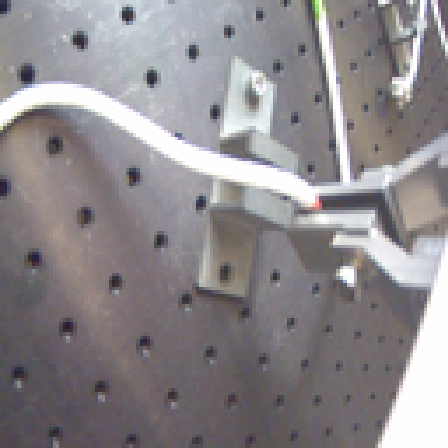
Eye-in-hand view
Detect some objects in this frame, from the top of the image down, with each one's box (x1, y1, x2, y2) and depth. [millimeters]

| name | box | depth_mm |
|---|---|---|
| gray plastic bracket | [200, 60, 298, 298] | 177 |
| metal screw | [248, 70, 266, 98] | 187 |
| metal screw | [388, 77, 413, 108] | 268 |

